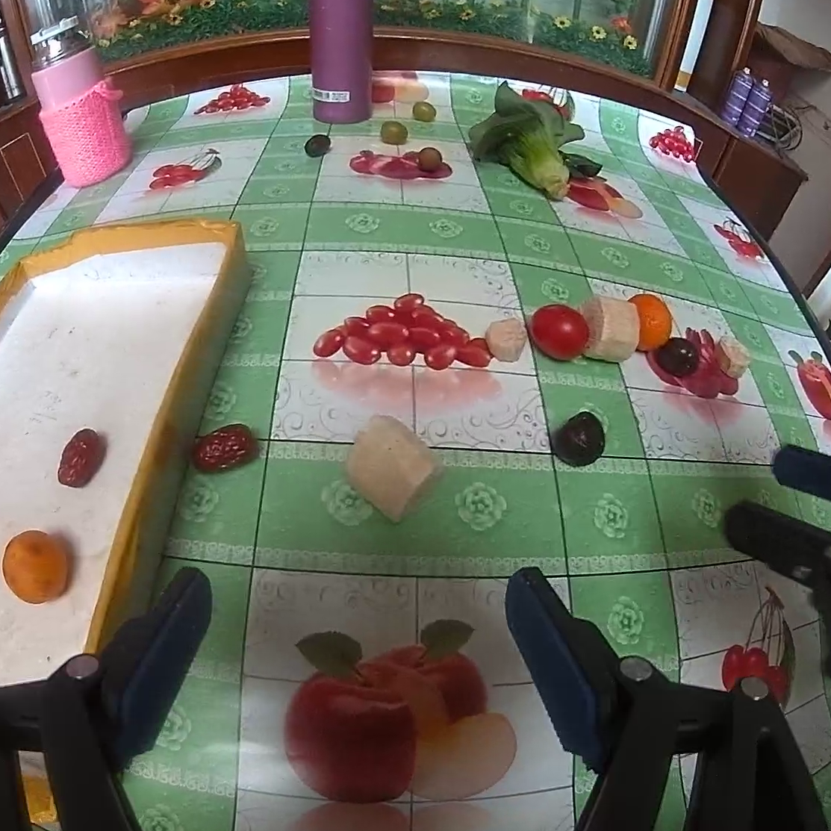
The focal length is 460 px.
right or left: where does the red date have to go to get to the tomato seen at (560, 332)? Right.
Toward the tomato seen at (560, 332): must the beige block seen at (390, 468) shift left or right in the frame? Right.
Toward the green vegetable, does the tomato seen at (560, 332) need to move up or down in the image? Up.
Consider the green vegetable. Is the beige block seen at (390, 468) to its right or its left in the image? Left.
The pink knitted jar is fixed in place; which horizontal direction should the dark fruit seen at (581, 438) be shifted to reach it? Left.
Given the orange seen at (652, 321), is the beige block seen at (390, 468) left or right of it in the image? Left.
